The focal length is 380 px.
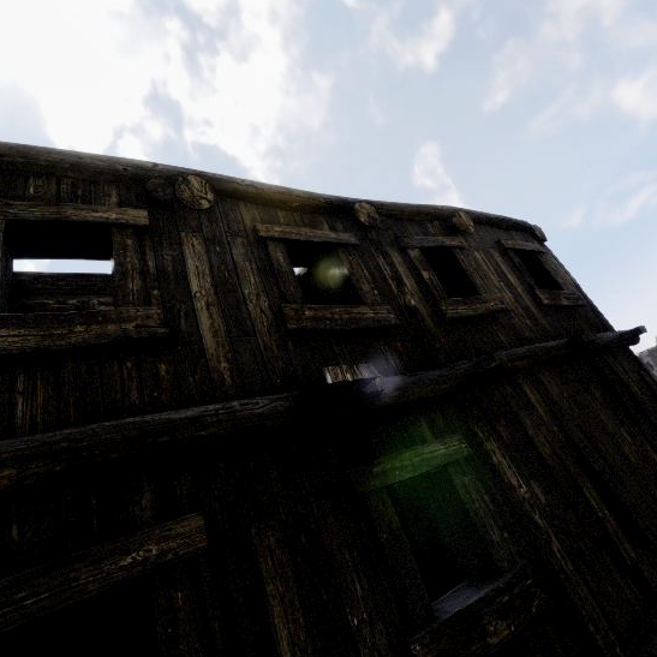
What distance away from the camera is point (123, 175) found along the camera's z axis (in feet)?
12.7

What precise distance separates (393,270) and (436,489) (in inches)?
102

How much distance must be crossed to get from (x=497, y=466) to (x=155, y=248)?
12.7 ft

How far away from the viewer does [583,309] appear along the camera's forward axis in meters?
6.66

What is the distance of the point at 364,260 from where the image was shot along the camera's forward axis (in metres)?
4.83

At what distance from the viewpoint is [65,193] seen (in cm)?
354

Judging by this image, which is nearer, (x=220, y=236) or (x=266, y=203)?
(x=220, y=236)

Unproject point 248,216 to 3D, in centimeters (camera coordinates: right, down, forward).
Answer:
(-91, -128, 441)

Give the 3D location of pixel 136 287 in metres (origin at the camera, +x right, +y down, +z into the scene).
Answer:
(-1.56, -0.34, 3.24)

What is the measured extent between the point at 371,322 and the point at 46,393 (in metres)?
2.76

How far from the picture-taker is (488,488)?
355 centimetres

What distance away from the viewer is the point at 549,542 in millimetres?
3398

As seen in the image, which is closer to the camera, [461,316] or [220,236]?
[220,236]

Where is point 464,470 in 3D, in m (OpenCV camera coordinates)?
(1.26, 1.30, 3.51)

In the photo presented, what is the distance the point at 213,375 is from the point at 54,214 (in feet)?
6.18

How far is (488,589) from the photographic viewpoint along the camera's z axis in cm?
292

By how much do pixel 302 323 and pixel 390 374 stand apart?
106 centimetres

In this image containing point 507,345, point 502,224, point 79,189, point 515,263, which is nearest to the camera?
point 79,189

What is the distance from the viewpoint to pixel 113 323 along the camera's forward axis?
295 centimetres

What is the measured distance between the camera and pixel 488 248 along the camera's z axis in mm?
6372

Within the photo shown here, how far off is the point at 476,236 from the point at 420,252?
172 cm

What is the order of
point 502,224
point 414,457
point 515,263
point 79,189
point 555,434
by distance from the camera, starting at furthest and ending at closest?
point 502,224 > point 515,263 > point 555,434 > point 79,189 > point 414,457

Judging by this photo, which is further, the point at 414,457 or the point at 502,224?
the point at 502,224
